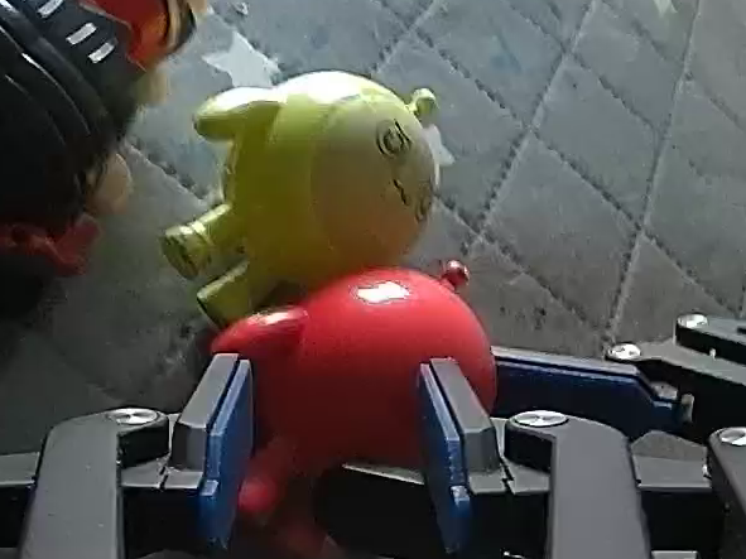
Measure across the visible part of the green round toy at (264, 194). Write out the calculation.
Real span: about 6.8 cm
Edges: (168, 228), (435, 136)
Apparent span = sqrt((435 - 168)^2 + (228 - 136)^2) = 282 px
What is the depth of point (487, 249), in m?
0.27
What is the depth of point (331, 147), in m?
0.20
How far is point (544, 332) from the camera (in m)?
0.26
